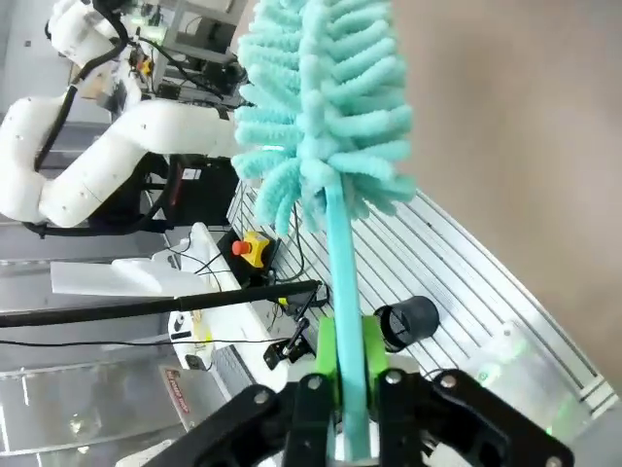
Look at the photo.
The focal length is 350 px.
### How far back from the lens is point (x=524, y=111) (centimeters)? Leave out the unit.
31.6

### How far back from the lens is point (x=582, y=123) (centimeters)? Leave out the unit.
26.5

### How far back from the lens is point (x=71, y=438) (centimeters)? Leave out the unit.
187.7

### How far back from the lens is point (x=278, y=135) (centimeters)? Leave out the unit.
14.4

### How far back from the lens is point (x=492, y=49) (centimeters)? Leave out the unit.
33.4

